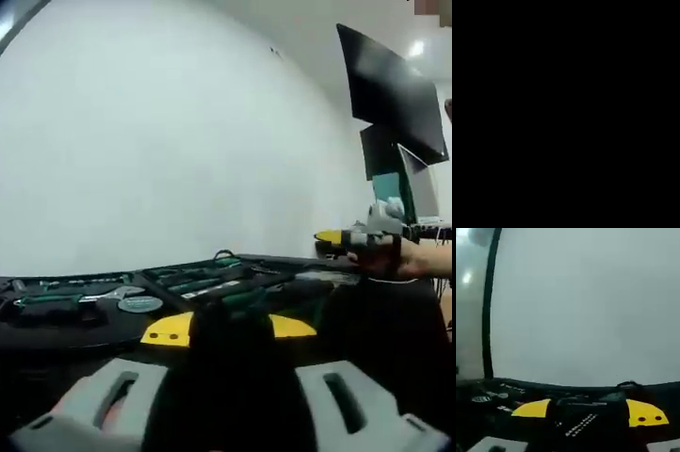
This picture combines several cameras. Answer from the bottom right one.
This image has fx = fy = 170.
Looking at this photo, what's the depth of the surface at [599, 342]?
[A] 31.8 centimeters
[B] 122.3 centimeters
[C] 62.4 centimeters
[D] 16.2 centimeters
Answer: C
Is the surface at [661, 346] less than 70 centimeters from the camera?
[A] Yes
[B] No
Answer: A
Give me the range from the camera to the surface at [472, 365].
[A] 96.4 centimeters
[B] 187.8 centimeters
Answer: A
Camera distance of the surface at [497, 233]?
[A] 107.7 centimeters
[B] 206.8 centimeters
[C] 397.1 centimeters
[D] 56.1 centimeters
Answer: A
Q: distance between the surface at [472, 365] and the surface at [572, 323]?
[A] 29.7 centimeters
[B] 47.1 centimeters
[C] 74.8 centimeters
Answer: C
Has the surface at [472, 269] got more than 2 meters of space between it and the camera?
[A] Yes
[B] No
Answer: B
